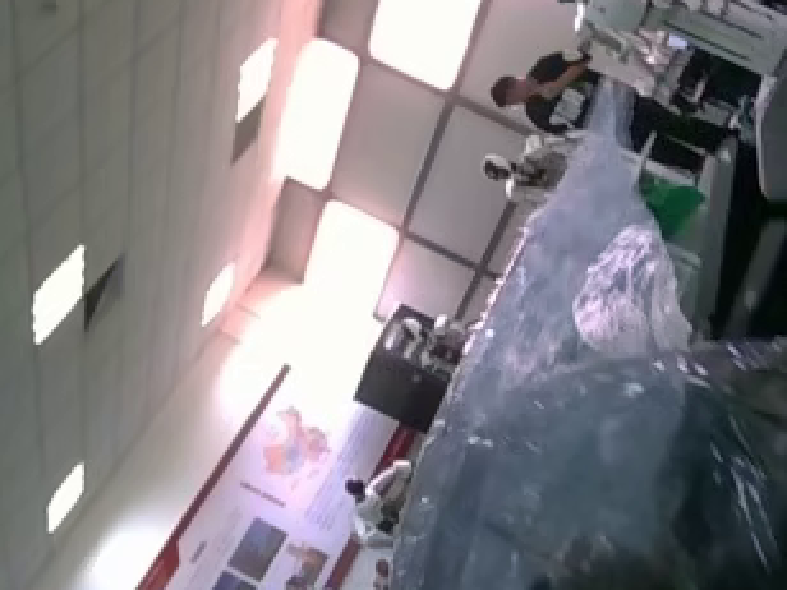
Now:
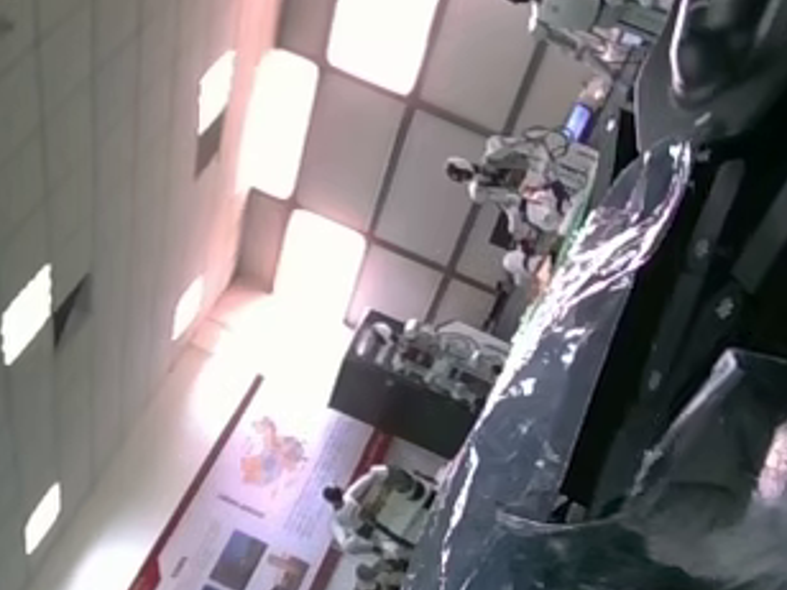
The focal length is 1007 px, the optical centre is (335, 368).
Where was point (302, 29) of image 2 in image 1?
[345, 19]
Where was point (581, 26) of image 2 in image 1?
[627, 28]
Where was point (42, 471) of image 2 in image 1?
[66, 450]
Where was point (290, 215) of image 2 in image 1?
[324, 206]
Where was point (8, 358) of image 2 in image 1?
[38, 338]
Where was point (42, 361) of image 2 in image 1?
[71, 341]
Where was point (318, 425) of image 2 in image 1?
[343, 417]
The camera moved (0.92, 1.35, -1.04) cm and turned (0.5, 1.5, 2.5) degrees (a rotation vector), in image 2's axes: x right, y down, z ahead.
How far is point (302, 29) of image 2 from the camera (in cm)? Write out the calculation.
In image 1: (345, 19)
Lens distortion: small
Without the rotation = (345, 19) rotated by (-0.5, -1.5, -2.5) degrees = (304, 29)
Shift in x = 304 - 302 = 2 px, too small to triangulate
Depth by eye ≈ 851.7 cm
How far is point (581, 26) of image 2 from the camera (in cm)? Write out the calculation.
In image 1: (627, 28)
Lens distortion: small
Without the rotation = (627, 28) rotated by (-0.5, -1.5, -2.5) degrees = (583, 28)
Shift in x = 583 - 581 = 2 px, too small to triangulate
Depth by eye ≈ 542.1 cm
